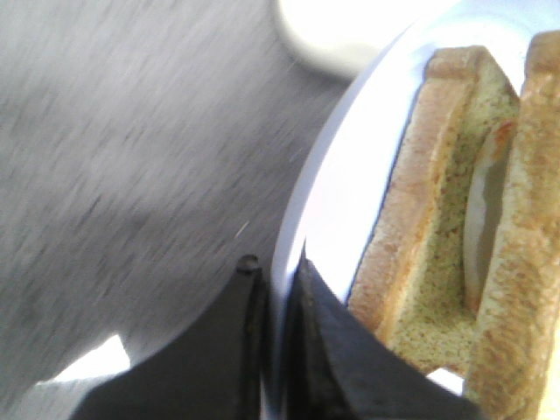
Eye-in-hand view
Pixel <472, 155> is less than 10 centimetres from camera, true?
no

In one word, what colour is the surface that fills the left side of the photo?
Grey

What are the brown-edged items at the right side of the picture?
They look like slices of bread, standing close together like a sandwich.

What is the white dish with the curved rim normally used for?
It is normally used for holding or serving food.

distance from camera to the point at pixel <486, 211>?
approximately 14.1 centimetres

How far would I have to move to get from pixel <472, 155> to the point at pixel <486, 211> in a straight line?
approximately 2.0 centimetres

